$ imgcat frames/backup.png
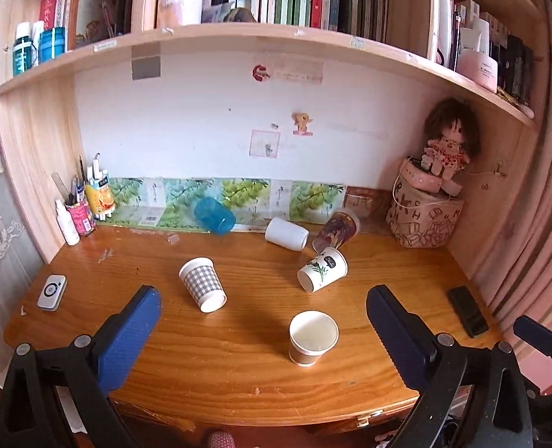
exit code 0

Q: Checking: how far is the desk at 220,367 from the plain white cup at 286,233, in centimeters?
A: The direct distance between the desk at 220,367 and the plain white cup at 286,233 works out to 32.6 cm.
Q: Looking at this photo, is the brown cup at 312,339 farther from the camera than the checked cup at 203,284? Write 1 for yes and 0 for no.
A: 0
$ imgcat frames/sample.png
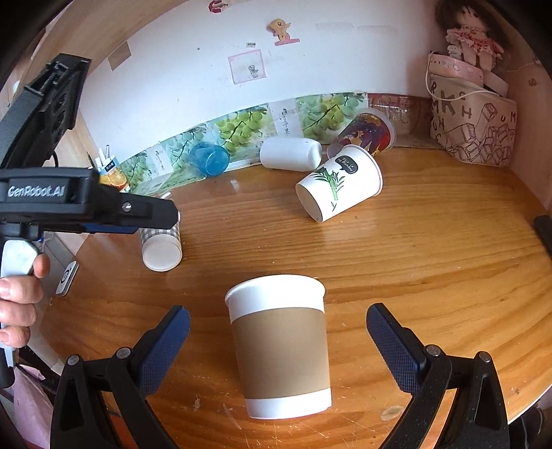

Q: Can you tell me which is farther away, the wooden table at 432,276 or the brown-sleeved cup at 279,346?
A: Ranking the wooden table at 432,276 and the brown-sleeved cup at 279,346 by depth, the farther comes out as the wooden table.
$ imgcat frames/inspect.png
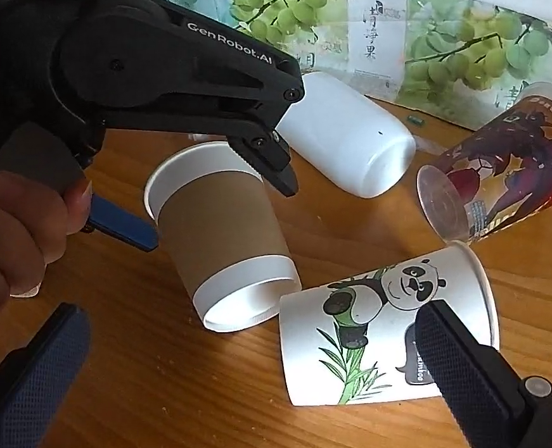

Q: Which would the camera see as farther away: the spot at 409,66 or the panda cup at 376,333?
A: From the camera's viewpoint, the farther of the spot at 409,66 and the panda cup at 376,333 is the spot at 409,66.
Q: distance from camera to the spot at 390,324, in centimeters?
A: The camera sees the spot at 390,324 at a depth of 14.2 cm.
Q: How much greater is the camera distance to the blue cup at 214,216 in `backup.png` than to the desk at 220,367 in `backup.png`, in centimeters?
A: The difference in camera distance, the blue cup at 214,216 in `backup.png` minus the desk at 220,367 in `backup.png`, is 25.2 cm.
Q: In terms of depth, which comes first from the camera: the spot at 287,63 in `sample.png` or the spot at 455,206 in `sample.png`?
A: Looking at the spot at 287,63 in `sample.png` and the spot at 455,206 in `sample.png`, the camera sits closer to the spot at 455,206 in `sample.png`.
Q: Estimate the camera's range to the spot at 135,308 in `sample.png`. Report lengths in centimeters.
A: The spot at 135,308 in `sample.png` is at a depth of 22.1 cm.
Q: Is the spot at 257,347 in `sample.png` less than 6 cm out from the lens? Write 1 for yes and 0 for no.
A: 0
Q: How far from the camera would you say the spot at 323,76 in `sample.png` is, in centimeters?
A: The distance from the camera to the spot at 323,76 in `sample.png` is 32.8 cm.
